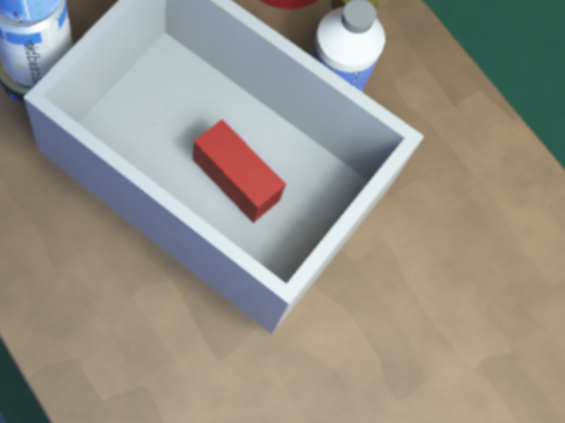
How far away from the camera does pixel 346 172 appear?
962 mm

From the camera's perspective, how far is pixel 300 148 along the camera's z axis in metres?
0.96

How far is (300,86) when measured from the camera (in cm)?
89.7

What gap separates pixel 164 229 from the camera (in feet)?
2.80

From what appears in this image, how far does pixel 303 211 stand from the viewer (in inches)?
37.04

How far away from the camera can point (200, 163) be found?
930 millimetres

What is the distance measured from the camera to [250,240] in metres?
0.92

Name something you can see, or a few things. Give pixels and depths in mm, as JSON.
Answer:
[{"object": "bottle", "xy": [350, 42], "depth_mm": 890}]

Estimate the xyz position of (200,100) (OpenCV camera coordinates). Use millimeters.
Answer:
(-86, -116, 968)

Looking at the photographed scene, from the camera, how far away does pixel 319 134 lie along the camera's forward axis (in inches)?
37.39
